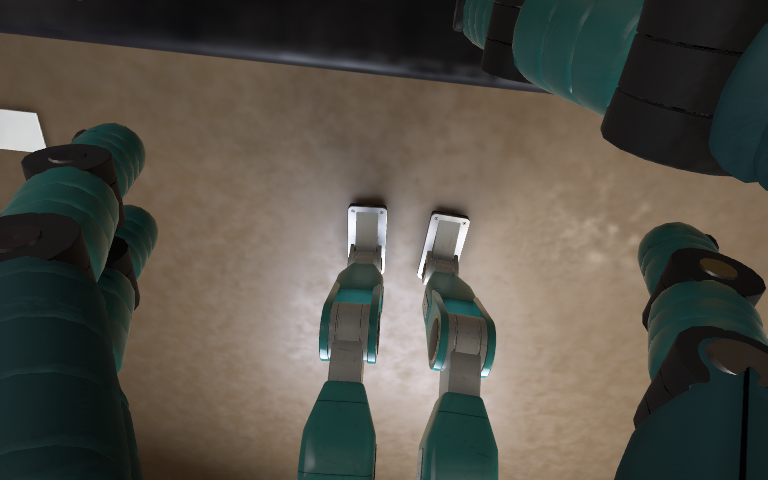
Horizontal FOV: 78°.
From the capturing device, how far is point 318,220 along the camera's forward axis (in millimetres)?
1209

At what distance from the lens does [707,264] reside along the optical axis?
0.341 feet

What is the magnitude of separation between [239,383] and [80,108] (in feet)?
3.00

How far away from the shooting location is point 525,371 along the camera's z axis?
144.2 centimetres

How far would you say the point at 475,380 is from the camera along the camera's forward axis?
2.513 feet

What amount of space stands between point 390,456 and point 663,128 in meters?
1.81

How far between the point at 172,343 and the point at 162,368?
12.4cm

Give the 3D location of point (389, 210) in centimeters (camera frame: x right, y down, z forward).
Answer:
(1.4, -7.4, 118.4)

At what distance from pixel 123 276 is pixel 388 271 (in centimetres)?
117.5

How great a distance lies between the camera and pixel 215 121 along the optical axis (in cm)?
108.9

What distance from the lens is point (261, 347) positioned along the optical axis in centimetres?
144.5

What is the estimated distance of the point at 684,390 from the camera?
0.08m

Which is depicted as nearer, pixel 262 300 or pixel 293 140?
pixel 293 140

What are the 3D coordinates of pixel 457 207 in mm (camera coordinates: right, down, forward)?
(182, -80, 1170)

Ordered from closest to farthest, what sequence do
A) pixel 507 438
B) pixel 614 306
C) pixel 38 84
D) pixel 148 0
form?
pixel 148 0
pixel 38 84
pixel 614 306
pixel 507 438

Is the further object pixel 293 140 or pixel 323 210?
pixel 323 210

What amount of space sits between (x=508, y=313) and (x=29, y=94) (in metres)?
1.30

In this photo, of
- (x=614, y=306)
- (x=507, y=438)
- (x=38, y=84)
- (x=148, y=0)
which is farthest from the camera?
(x=507, y=438)

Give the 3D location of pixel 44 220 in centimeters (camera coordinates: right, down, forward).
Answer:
(-5.4, -0.3, 7.5)

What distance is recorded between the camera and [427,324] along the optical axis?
941mm

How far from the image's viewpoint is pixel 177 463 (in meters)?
1.77

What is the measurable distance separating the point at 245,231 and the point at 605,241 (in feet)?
3.03

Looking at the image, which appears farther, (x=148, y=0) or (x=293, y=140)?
(x=293, y=140)
